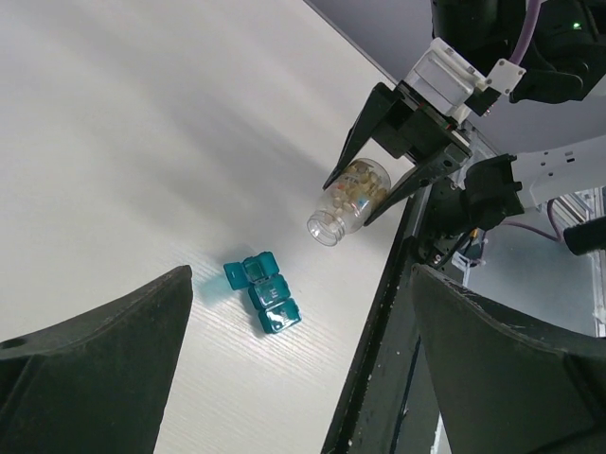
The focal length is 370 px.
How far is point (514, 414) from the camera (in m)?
0.07
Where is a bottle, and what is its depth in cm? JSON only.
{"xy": [361, 188], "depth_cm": 35.6}
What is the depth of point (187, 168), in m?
0.43
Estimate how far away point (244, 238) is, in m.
0.44
